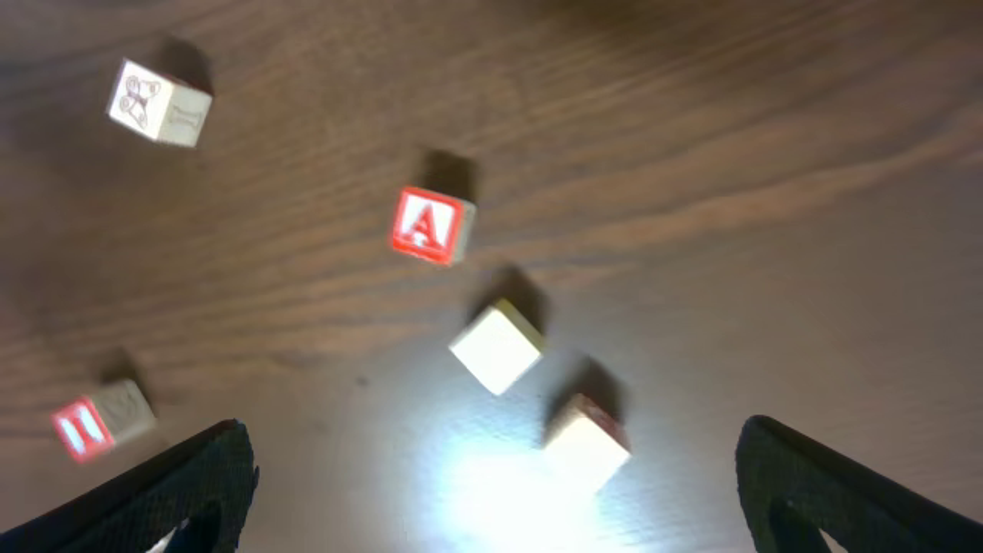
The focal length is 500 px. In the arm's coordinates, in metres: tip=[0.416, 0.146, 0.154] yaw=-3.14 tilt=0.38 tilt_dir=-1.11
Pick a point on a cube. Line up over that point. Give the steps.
Cube: pixel (158, 106)
Spot straight below the gripper: (544, 316)
Gap right in the image ≈ -0.190 m
Gap up in the image ≈ 0.103 m
Image right, in the arm's axes = (cos(yaw), sin(yaw)) = (cos(-3.14), sin(-3.14)) = (-1.000, -0.002)
Image up, in the arm's axes = (-sin(yaw), cos(yaw)) = (0.002, -1.000)
Move = gap right × image right + gap up × image up = -0.190 × (-1.000, -0.002) + 0.103 × (0.002, -1.000) = (0.190, -0.103) m
Target = tip + move = (0.416, 0.146) + (0.190, -0.103) = (0.606, 0.043) m
Length of the move = √(0.190² + (-0.103)²) = 0.216 m
Lined up before moving (within 0.02 m)? 0.216 ≥ 0.02, so no
